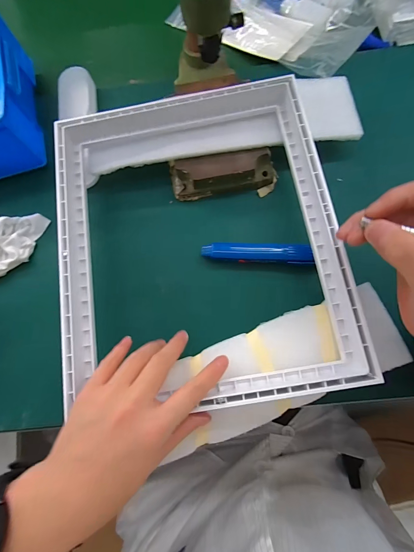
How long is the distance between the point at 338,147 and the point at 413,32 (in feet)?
0.618

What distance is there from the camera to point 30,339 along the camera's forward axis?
34.4cm

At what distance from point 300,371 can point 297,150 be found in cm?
23.2

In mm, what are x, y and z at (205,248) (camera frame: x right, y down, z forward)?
(-2, -32, 327)

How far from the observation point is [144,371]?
23.8cm

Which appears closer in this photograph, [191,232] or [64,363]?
[64,363]

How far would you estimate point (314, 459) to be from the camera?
0.406m

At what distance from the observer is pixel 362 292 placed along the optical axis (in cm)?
28.6

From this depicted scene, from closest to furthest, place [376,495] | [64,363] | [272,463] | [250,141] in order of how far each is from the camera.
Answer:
1. [64,363]
2. [250,141]
3. [272,463]
4. [376,495]

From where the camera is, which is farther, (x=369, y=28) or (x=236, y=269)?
(x=369, y=28)

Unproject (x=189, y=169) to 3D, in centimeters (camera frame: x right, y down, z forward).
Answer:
(-2.1, -12.7, 33.5)

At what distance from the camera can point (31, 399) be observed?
1.059ft

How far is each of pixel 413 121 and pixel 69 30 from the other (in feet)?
2.238

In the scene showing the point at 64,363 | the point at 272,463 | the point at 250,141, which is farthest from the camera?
the point at 272,463

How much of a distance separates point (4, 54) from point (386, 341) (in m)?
0.526

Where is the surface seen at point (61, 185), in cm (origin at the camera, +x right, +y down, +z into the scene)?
(-15.4, -9.6, 29.9)

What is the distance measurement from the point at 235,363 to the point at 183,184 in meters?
0.221

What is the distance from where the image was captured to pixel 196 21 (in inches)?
8.78

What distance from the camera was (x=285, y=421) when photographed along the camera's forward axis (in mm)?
447

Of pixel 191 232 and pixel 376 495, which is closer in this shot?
pixel 191 232

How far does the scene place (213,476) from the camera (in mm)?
385

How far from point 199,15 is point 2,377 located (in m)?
0.413

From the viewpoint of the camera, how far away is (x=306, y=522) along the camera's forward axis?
10.73 inches
